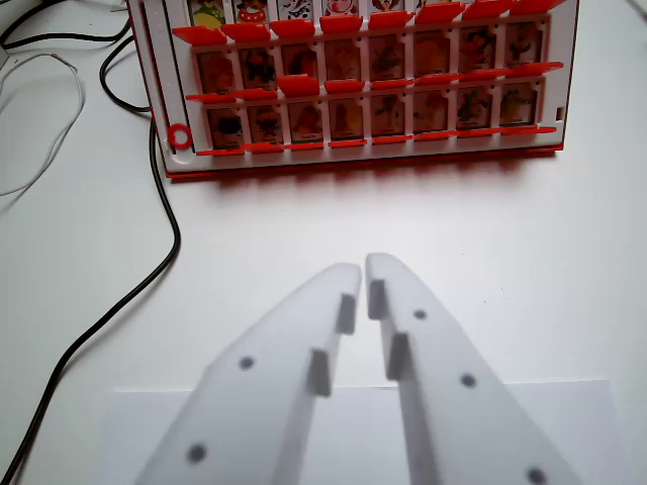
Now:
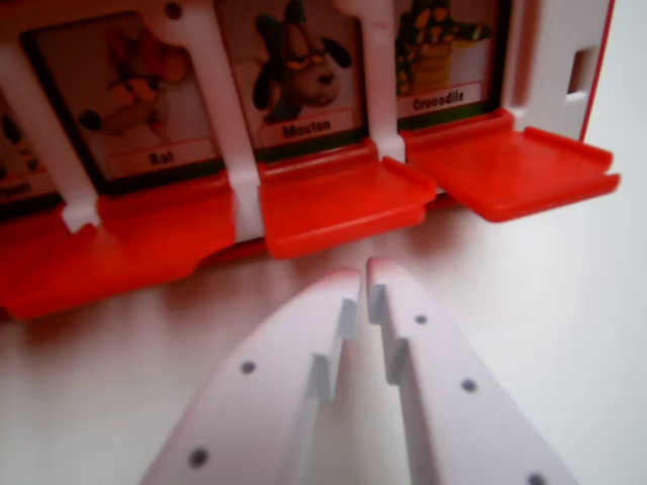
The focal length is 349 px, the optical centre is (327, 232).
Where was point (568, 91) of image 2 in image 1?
[556, 119]
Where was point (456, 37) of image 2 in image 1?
[519, 102]
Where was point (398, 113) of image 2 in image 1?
[500, 122]
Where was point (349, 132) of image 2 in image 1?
[483, 126]
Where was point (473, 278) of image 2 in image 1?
[521, 179]
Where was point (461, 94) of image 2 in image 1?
[521, 119]
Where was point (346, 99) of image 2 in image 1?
[484, 116]
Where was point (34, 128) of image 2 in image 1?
[407, 113]
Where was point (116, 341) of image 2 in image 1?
[401, 178]
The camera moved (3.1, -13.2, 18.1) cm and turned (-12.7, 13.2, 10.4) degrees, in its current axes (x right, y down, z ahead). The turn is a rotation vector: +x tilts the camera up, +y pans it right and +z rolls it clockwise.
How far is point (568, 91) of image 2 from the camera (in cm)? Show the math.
Match in image 1: (556, 119)
Lens distortion: small
Corrected for the turn = (556, 119) rotated by (12.7, -13.2, -10.4) degrees = (443, 10)
Parallax in x = 443 - 568 = -125 px
Pixels from centre = 443 - 327 = 116 px
Depth = (focal length · move right - pixels from centre · move ahead) / parallax = (349 · 3.1 - 116 · 18.1) / (-125) = (1081.9 - 2099.6) / (-125) = -1017.7 / (-125) = 8.1 cm
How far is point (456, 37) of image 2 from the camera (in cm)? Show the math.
Match in image 1: (519, 102)
Lens distortion: small
Corrected for the turn = (519, 102) rotated by (12.7, -13.2, -10.4) degrees = (408, -6)
Parallax in x = 408 - 456 = -48 px
Pixels from centre = 408 - 327 = 81 px
Depth = (focal length · move right - pixels from centre · move ahead) / parallax = (349 · 3.1 - 81 · 18.1) / (-48) = (1081.9 - 1466.1) / (-48) = -384.2 / (-48) = 8.0 cm
